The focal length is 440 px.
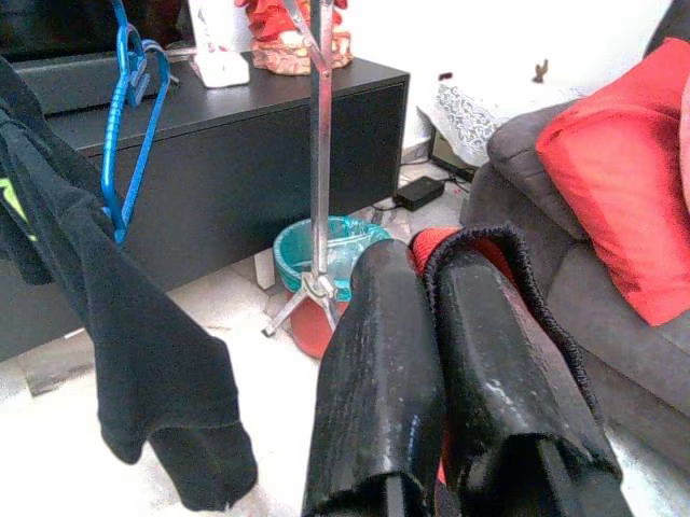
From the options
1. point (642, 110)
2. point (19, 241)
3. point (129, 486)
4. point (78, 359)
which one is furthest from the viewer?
point (78, 359)

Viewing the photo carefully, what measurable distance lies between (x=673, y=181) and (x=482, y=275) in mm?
725

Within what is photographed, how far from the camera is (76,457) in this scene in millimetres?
788

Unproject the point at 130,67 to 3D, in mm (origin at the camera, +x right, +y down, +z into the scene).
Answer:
(-199, -166, 394)

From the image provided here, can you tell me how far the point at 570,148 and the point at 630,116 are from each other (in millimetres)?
90

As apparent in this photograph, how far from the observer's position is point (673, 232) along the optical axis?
0.626 meters

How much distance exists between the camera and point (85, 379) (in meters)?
0.912

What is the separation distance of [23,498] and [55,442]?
3.73 inches

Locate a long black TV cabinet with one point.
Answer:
[260, 151]

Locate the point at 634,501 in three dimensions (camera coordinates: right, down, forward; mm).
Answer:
(513, 456, 790)

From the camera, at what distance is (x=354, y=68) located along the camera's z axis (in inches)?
41.52

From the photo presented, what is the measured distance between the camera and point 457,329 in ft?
0.201

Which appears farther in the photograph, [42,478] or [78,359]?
[78,359]

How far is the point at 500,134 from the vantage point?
790 mm

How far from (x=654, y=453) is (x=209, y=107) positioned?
1.103 metres

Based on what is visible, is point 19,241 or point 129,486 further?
point 129,486

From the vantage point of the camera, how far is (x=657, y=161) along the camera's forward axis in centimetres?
63.1

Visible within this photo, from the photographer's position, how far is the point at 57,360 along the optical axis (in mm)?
942
